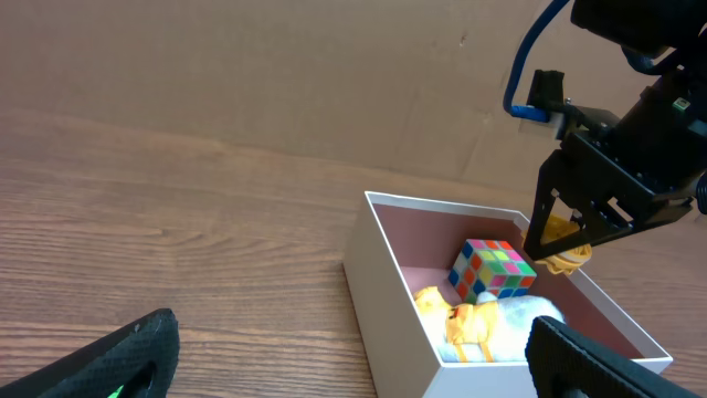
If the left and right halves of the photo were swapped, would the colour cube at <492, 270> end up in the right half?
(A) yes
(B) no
B
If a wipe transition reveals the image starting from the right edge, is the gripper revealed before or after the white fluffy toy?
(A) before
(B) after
B
